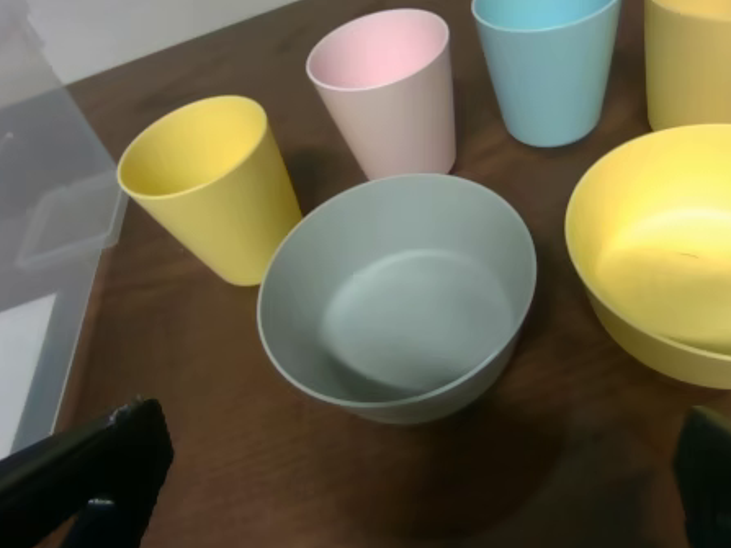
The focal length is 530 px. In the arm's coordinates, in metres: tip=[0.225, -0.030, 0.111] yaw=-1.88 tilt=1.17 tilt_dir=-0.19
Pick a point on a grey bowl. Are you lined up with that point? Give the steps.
Grey bowl: at (398, 290)
Where the gripper would land if lowered straight down: below the image
Gap right in the image ≈ -0.040 m
Gap up in the image ≈ 0.130 m
Image right, in the arm's axes = (cos(yaw), sin(yaw)) = (cos(-1.88), sin(-1.88)) = (-0.304, -0.953)
Image up, in the arm's axes = (-sin(yaw), cos(yaw)) = (0.953, -0.304)
Move = gap right * image right + gap up * image up = -0.040 * (-0.304, -0.953) + 0.130 * (0.953, -0.304) = (0.136, -0.001) m
New position = tip + move = (0.225, -0.030) + (0.136, -0.001) = (0.361, -0.031) m
Distance to move = sqrt(0.136^2 + (-0.001)^2) = 0.136 m
Lined up (within 0.02 m)? 0.136 >= 0.02, so no
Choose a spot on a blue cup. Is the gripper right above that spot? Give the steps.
Blue cup: at (547, 2)
Where the gripper would land if lowered straight down: below the image
Gap right in the image ≈ 0.062 m
Gap up in the image ≈ 0.271 m
Image right, in the arm's axes = (cos(yaw), sin(yaw)) = (cos(-1.88), sin(-1.88)) = (-0.304, -0.953)
Image up, in the arm's axes = (-sin(yaw), cos(yaw)) = (0.953, -0.304)
Move = gap right * image right + gap up * image up = 0.062 * (-0.304, -0.953) + 0.271 * (0.953, -0.304) = (0.239, -0.141) m
New position = tip + move = (0.225, -0.030) + (0.239, -0.141) = (0.464, -0.171) m
Distance to move = sqrt(0.239^2 + (-0.141)^2) = 0.277 m
Lined up (within 0.02 m)? 0.277 >= 0.02, so no
